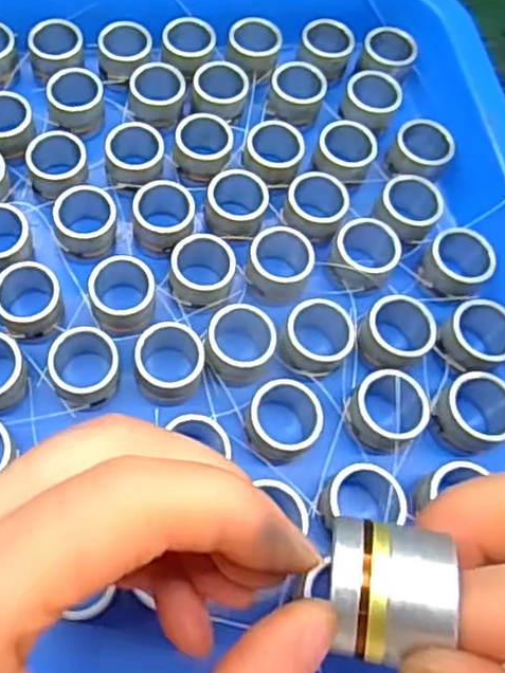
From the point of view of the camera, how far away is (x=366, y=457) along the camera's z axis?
10.88 inches

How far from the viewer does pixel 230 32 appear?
1.055ft

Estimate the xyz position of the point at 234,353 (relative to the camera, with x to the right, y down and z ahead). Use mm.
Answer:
(-8, 6, 285)

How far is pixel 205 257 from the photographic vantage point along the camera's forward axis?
0.963 feet

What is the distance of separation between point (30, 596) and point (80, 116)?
0.770 feet

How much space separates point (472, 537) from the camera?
6.40 inches

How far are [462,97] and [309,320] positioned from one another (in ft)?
0.418

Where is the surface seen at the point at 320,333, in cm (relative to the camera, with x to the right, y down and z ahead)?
(2.6, -0.3, 29.1)

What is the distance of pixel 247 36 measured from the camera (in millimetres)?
322

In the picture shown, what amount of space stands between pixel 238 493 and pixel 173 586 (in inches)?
1.62

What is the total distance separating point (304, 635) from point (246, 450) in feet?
0.434

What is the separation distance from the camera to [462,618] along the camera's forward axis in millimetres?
143

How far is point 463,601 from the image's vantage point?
0.144 metres

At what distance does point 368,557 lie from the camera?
147 millimetres

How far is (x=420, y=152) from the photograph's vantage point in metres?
0.318

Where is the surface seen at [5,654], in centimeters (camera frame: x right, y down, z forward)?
(-3.9, 4.8, 11.5)
